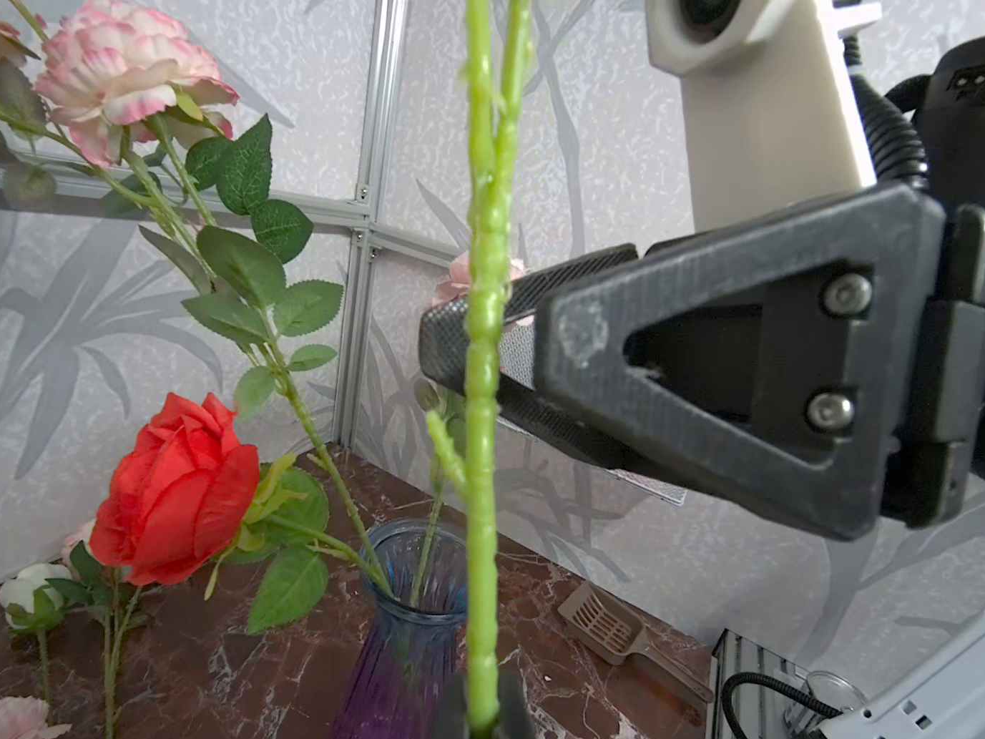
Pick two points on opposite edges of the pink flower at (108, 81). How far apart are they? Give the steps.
Real size ≈ 6.6 cm
Edges: (51, 115), (188, 36)
Size in the image = sqrt((188 - 51)^2 + (115 - 36)^2) = 158 px
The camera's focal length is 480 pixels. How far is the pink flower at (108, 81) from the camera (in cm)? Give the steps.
Depth = focal length * real size / size in the image = 480 * 6.6 / 158 = 20.1 cm
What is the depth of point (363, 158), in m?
0.760
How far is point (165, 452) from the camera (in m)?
0.202
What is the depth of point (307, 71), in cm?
63.5
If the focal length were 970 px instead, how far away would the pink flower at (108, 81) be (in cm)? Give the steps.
Depth = focal length * real size / size in the image = 970 * 6.6 / 158 = 40.5 cm
